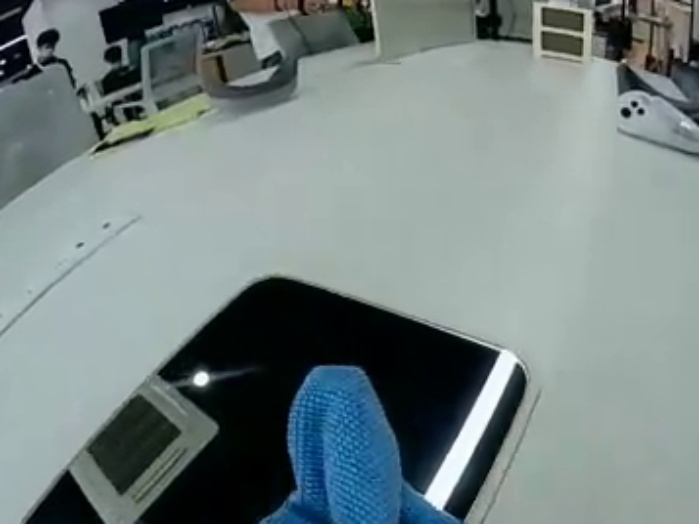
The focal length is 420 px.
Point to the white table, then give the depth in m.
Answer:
(492, 208), 0.288 m

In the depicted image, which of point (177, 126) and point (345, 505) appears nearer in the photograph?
point (345, 505)

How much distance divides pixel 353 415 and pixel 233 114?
0.674 metres

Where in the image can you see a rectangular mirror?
[294,384]

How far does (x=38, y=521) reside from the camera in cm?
12.3

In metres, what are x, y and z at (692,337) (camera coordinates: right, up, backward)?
(0.188, -0.029, -0.168)

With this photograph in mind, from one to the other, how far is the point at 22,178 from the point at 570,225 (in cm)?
109.1

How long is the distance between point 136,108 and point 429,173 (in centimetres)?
265.4

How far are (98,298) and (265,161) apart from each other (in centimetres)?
22.7

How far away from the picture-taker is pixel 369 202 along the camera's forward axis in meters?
0.315

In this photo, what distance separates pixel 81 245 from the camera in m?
0.359

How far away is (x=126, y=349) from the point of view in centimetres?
21.8

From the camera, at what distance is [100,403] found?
185 mm

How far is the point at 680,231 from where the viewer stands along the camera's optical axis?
25.1cm

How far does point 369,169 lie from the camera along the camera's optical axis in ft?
1.209

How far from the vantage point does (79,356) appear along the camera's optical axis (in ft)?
0.723

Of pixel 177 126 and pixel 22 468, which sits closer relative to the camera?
pixel 22 468

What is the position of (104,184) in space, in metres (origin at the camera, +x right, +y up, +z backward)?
(-0.346, 0.128, -0.515)

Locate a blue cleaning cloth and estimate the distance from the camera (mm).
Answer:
[345,462], 106 mm
